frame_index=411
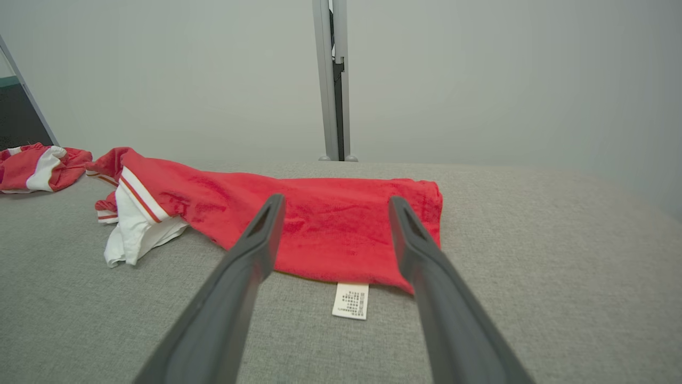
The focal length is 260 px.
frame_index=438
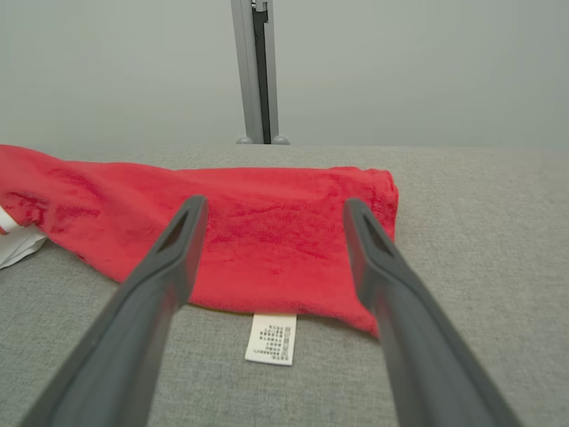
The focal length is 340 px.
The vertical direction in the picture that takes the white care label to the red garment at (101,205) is up.
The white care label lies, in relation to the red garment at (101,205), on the right side of it in the image.
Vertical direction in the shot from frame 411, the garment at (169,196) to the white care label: down.
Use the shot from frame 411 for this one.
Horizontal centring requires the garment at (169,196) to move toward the right.
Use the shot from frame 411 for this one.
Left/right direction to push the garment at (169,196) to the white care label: right.
